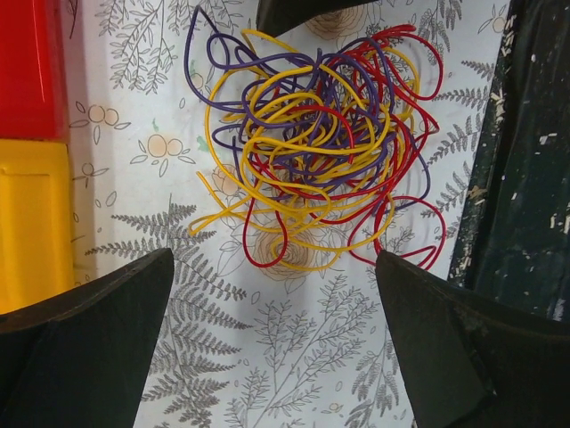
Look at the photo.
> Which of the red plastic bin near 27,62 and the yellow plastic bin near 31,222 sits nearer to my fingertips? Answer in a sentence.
Checking the red plastic bin near 27,62 against the yellow plastic bin near 31,222, the one nearer my gripper is the yellow plastic bin.
